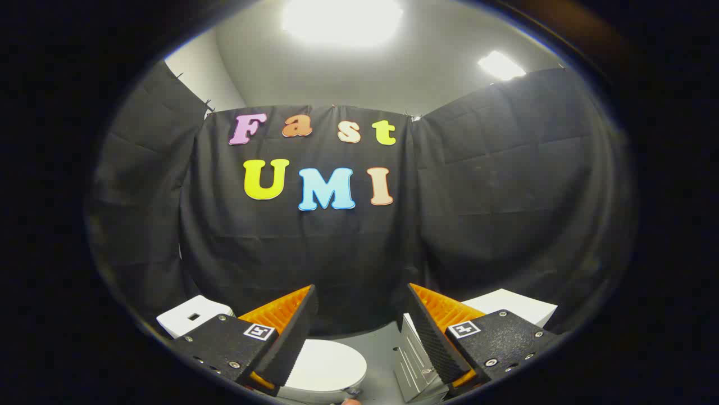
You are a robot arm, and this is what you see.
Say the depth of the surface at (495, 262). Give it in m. 0.70 m
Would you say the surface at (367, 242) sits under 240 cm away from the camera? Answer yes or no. yes
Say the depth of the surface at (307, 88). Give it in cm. 225 cm
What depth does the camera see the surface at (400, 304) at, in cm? 119 cm
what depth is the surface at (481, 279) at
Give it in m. 0.76 m
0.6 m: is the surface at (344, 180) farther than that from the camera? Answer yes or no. yes
